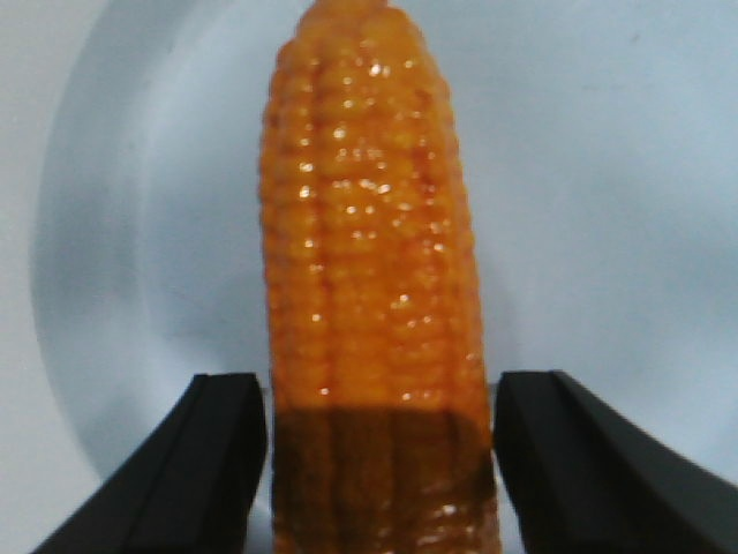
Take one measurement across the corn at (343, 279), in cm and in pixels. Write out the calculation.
Actual size ≈ 3.6 cm
Edges: (267, 282), (475, 274)
Size in the image = √((475 − 267)² + (282 − 274)²) = 208 px
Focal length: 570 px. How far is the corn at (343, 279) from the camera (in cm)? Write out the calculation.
Depth = focal length × actual size ÷ size in the image = 570 × 3.6 ÷ 208 = 9.9 cm
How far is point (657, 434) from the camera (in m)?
0.129
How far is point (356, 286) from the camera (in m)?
0.092
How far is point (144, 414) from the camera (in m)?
0.130
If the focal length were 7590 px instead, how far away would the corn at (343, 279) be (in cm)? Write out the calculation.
Depth = focal length × actual size ÷ size in the image = 7590 × 3.6 ÷ 208 = 131.4 cm
